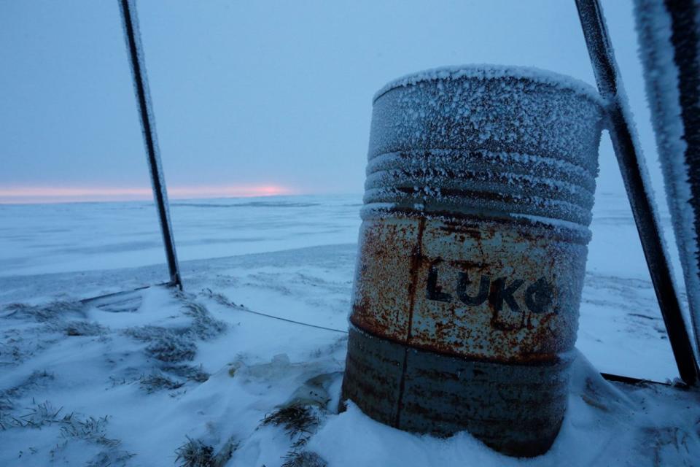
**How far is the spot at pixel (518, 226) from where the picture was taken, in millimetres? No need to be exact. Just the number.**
956

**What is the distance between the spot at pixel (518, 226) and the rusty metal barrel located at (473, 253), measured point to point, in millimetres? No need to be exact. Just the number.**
117

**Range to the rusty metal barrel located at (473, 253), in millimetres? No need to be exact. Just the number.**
958

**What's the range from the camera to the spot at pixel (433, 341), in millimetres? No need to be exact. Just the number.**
993

